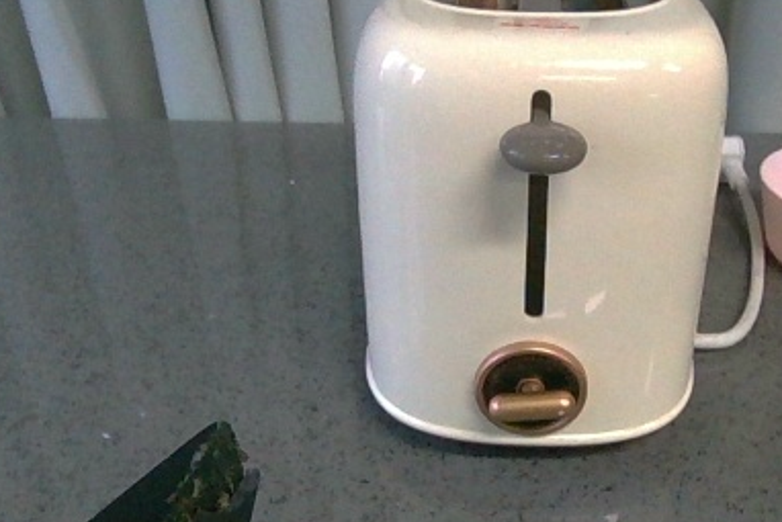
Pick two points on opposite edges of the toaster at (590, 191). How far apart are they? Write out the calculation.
Real size ≈ 11.8 cm
Endpoints: (359, 191), (715, 191)
Size in pixels = 715 - 359 = 356 px
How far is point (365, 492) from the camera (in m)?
0.301
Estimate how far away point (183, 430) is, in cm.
33.0
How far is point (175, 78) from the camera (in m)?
0.628
